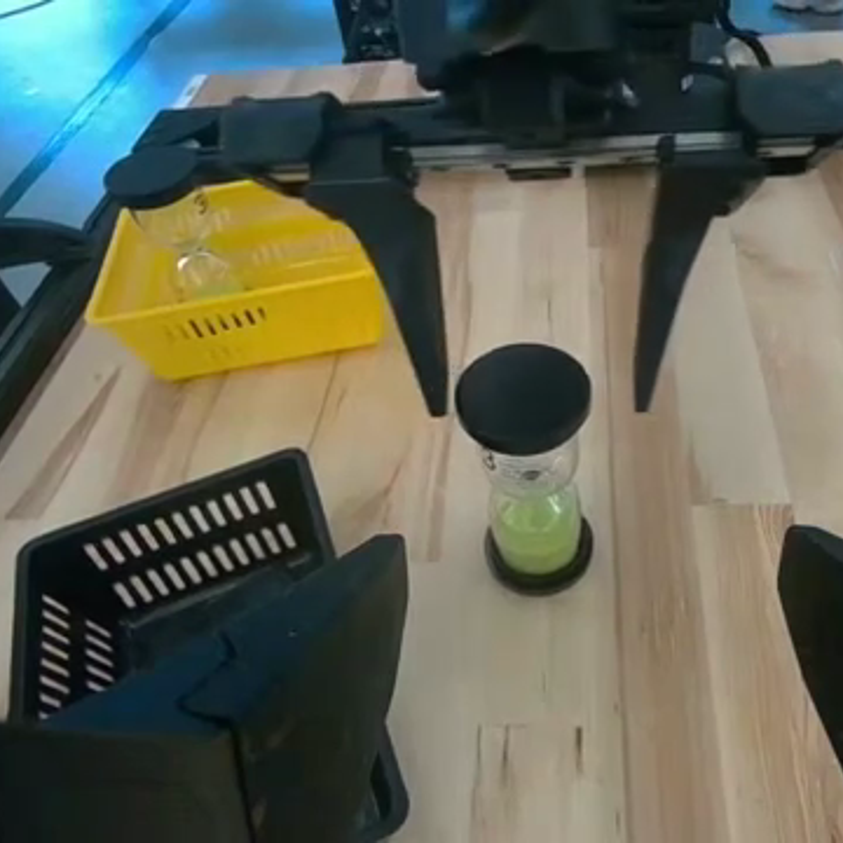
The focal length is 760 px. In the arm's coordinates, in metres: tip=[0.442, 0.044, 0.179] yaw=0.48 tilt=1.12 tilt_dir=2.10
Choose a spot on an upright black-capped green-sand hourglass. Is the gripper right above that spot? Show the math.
Upright black-capped green-sand hourglass: at (537, 469)
Going straight down, the gripper lands: below the image
Error right in the image ≈ -0.020 m
Error up in the image ≈ 0.106 m
Image right, in the arm's axes = (cos(yaw), sin(yaw)) = (cos(0.48), sin(0.48)) = (0.887, 0.462)
Image up, in the arm's axes = (-sin(yaw), cos(yaw)) = (-0.462, 0.887)
Move = error right × image right + error up × image up = -0.020 × (0.887, 0.462) + 0.106 × (-0.462, 0.887) = (-0.067, 0.085) m
Target = tip + move = (0.442, 0.044) + (-0.067, 0.085) = (0.375, 0.129) m
Distance to move = √((-0.067)² + 0.085²) = 0.108 m
Lined up (within 0.02 m)? 0.108 ≥ 0.02, so no
